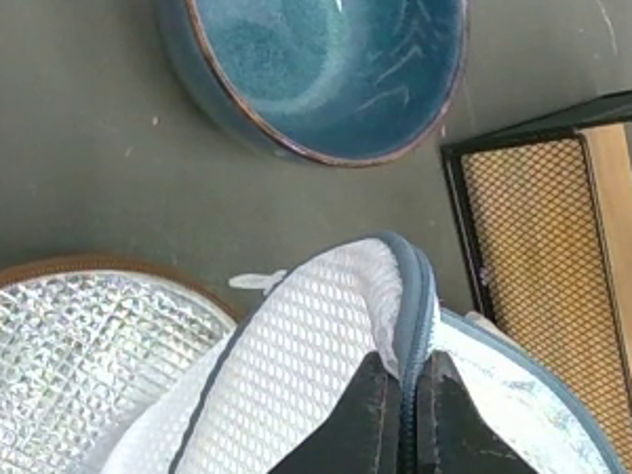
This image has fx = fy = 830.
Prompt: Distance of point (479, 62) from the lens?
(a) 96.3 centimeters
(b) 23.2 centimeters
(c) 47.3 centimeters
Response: c

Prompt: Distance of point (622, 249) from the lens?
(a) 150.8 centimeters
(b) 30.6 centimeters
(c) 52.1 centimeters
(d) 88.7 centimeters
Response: c

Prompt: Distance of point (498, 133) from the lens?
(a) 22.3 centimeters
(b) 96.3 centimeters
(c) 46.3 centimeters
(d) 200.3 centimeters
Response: c

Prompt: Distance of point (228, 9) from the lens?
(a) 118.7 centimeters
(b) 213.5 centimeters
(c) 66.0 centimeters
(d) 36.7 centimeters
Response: d

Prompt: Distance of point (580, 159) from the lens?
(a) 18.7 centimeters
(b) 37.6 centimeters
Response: b

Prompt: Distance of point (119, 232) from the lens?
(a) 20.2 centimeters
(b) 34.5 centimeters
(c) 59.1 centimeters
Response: b

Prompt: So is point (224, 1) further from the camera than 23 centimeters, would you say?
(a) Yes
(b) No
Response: a

